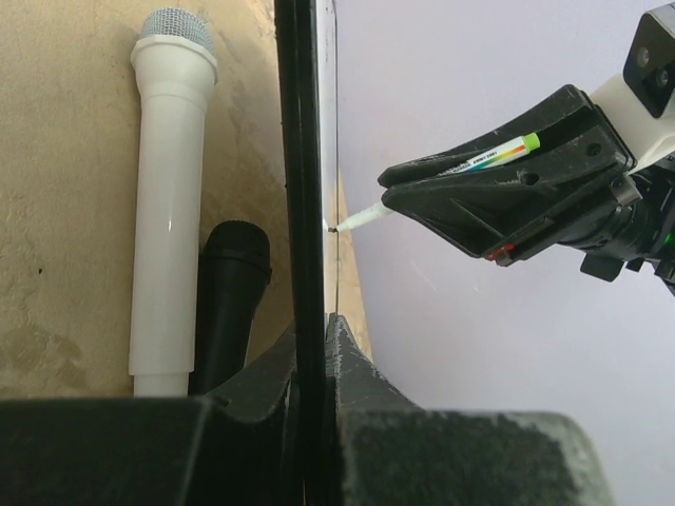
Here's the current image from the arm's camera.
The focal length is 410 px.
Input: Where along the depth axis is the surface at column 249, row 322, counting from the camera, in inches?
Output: Maybe 10.2 in.
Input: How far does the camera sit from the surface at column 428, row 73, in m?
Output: It's about 0.653 m away.
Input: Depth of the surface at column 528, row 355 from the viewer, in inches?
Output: Roughly 24.3 in.
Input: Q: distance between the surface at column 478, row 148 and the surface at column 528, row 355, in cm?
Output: 47.4 cm
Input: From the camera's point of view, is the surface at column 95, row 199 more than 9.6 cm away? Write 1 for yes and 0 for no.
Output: 1
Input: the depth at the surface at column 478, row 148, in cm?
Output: I'd estimate 24.5 cm.
